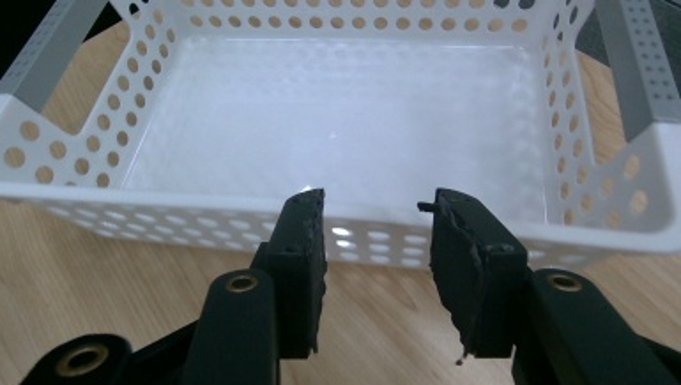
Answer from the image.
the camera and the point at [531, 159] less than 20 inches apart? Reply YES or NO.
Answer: YES
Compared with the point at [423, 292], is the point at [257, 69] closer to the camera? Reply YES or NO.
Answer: NO
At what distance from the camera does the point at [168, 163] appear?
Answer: 9 inches
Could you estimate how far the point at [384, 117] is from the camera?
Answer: 9 inches
